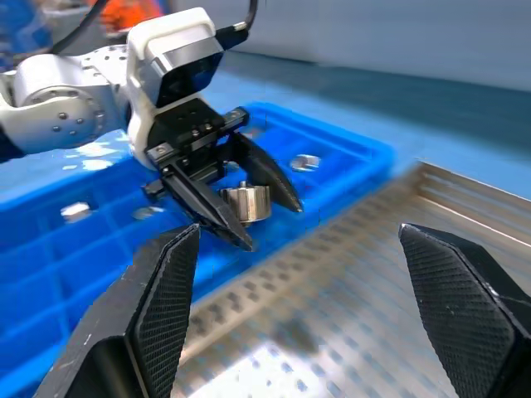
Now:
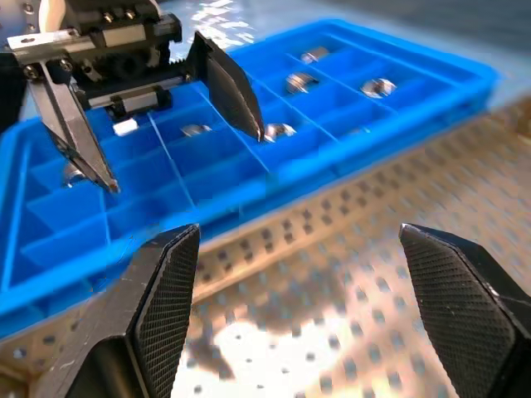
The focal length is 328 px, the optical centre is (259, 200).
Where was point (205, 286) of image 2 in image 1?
hidden
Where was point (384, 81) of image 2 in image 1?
[309, 157]
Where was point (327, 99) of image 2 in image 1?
hidden
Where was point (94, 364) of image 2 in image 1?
on the gripper
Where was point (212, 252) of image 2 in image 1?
hidden
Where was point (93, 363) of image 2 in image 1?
on the gripper
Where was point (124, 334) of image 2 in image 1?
on the gripper
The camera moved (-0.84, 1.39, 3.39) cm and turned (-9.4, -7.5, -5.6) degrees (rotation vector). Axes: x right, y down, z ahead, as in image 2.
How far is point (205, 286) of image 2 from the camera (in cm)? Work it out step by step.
Match in image 1: hidden, so can't triangulate
Estimated depth ≈ 19.8 cm
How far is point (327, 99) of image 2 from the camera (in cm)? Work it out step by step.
Match in image 1: hidden, so can't triangulate
Estimated depth ≈ 29.8 cm
